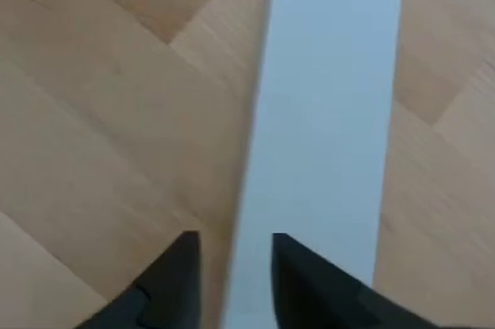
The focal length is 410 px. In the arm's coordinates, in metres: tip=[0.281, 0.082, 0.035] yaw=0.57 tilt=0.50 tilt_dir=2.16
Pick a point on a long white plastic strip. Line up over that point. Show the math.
Long white plastic strip: at (312, 185)
Spot straight below the gripper: (223, 245)
Gap right in the picture ≈ 0.033 m
Gap up in the picture ≈ 0.023 m
Picture right, in the arm's axes = (cos(yaw), sin(yaw)) = (cos(0.57), sin(0.57)) = (0.842, 0.540)
Picture up, in the arm's axes = (-sin(yaw), cos(yaw)) = (-0.540, 0.842)
Move = gap right × picture right + gap up × picture up = 0.033 × (0.842, 0.540) + 0.023 × (-0.540, 0.842) = (0.015, 0.037) m
New position = tip + move = (0.281, 0.082) + (0.015, 0.037) = (0.296, 0.119) m
Length of the move = √(0.015² + 0.037²) = 0.040 m
Lined up before moving (within 0.02 m)? 0.040 ≥ 0.02, so no
